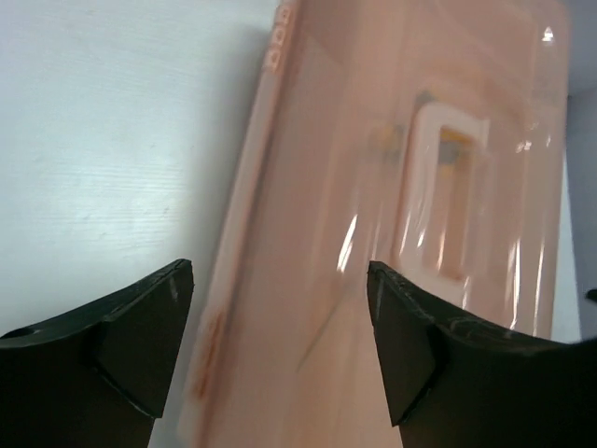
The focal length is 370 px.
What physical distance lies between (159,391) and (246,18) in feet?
1.297

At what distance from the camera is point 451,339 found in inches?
2.76

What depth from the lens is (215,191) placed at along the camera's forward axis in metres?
0.365

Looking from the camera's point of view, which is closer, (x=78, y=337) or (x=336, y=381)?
(x=78, y=337)

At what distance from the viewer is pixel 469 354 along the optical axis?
0.204ft

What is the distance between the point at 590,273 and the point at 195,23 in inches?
30.34

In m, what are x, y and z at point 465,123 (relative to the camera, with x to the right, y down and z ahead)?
(0.107, -0.064, 0.224)

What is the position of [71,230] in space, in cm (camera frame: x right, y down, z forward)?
(-18.6, 0.2, 30.7)

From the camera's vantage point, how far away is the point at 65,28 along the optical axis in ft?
1.036

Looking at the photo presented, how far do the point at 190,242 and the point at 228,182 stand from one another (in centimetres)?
7.1

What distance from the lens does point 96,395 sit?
7.9cm

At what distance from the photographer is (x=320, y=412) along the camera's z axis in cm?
18.2

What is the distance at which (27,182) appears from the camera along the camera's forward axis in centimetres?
29.5

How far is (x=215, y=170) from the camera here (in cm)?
36.6

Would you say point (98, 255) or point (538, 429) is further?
point (98, 255)

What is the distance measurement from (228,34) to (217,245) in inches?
8.76

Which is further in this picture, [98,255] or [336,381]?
[98,255]
